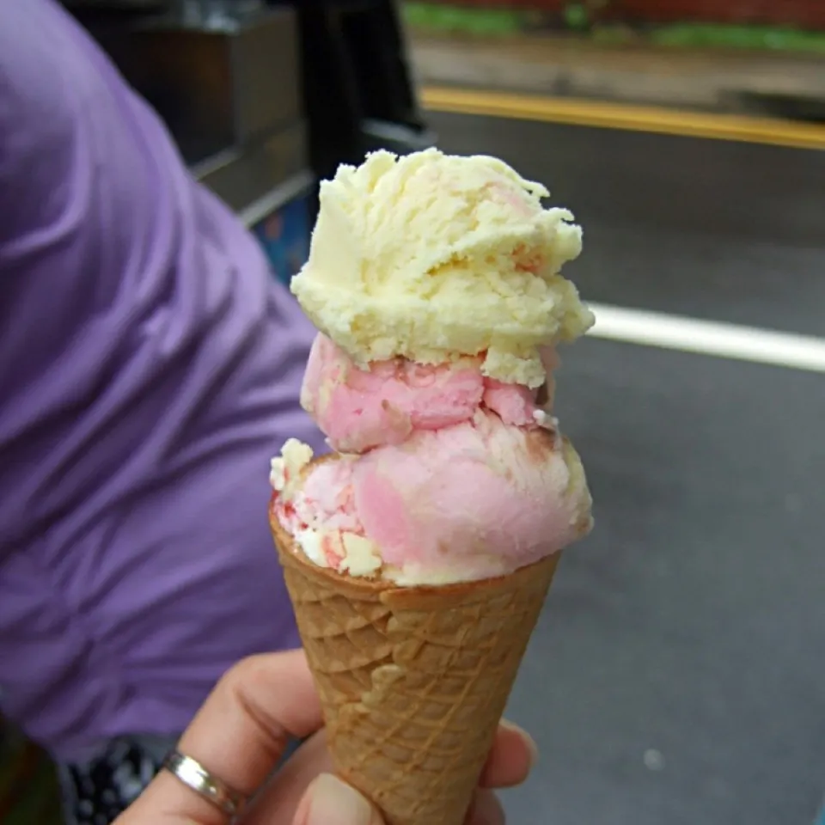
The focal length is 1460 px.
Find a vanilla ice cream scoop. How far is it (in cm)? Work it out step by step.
Pixel: (442, 265)
Edges: (313, 236), (591, 314)
Size in pixels = sqrt((591 - 313)^2 + (314 - 236)^2) = 289 px
Physical size: about 5.4 cm
Depth = focal length * physical size / size in pixels = 1460 * 5.4 / 289 = 27.3 cm
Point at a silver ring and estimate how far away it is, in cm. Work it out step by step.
Pixel: (205, 784)
Edges: (167, 756), (241, 810)
Size in pixels = sqrt((241 - 167)^2 + (810 - 756)^2) = 92 px
Physical size: about 2.1 cm
Depth = focal length * physical size / size in pixels = 1460 * 2.1 / 92 = 33.3 cm
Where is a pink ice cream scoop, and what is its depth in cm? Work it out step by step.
Pixel: (449, 500)
Edges: (281, 516), (588, 492)
Size in pixels = sqrt((588 - 281)^2 + (516 - 492)^2) = 308 px
Physical size: about 5.7 cm
Depth = focal length * physical size / size in pixels = 1460 * 5.7 / 308 = 27.0 cm
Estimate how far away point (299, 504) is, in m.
0.286
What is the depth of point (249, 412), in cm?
40.5
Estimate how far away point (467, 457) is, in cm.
26.9
